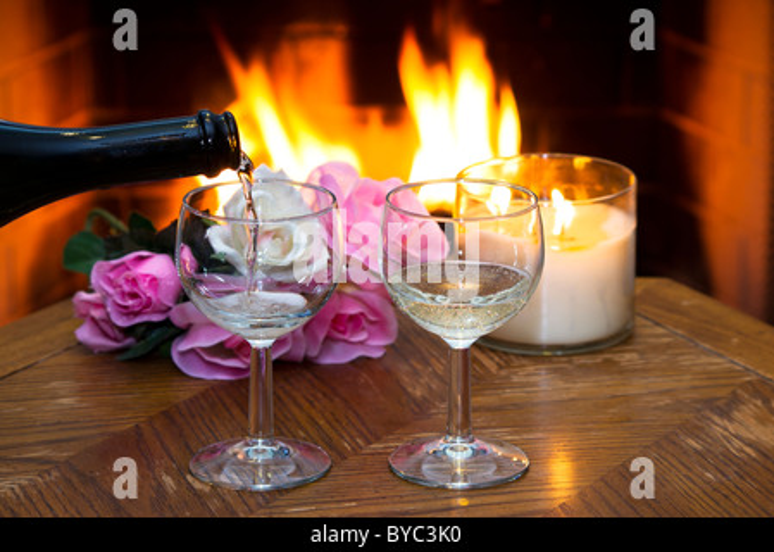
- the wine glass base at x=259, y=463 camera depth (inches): 37
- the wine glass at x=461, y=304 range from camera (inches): 36
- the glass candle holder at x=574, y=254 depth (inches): 43
